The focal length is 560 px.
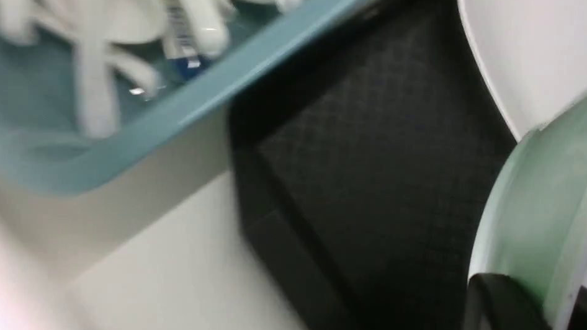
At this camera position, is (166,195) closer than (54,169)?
No

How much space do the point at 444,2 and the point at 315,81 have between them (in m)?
0.09

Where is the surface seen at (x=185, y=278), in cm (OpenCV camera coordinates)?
(-6.0, 6.4, 31.2)

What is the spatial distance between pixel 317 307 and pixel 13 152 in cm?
16.8

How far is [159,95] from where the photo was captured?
0.30 metres

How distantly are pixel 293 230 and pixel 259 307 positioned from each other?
50 millimetres

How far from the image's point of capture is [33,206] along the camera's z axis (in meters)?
0.31

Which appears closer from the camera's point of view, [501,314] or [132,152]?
[501,314]

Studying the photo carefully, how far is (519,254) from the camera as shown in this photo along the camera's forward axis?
113 mm

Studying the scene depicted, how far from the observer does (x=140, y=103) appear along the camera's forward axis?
11.90 inches

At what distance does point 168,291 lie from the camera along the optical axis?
0.31m

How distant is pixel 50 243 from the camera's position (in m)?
0.31

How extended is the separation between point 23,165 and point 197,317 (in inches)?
5.34

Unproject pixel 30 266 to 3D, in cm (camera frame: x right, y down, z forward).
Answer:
(-14.2, 5.5, 30.4)

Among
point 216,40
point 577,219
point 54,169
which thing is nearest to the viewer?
point 577,219

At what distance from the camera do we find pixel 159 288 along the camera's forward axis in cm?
31.1

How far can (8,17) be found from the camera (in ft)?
0.92

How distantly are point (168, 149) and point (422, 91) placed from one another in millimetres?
148

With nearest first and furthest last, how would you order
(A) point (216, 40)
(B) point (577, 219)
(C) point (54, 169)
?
(B) point (577, 219) → (C) point (54, 169) → (A) point (216, 40)

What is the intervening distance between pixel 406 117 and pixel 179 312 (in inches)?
6.65

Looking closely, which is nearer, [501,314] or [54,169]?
[501,314]

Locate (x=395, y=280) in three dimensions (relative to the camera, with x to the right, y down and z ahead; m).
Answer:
(0.058, 0.066, 0.318)

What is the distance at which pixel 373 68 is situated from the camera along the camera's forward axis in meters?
0.32
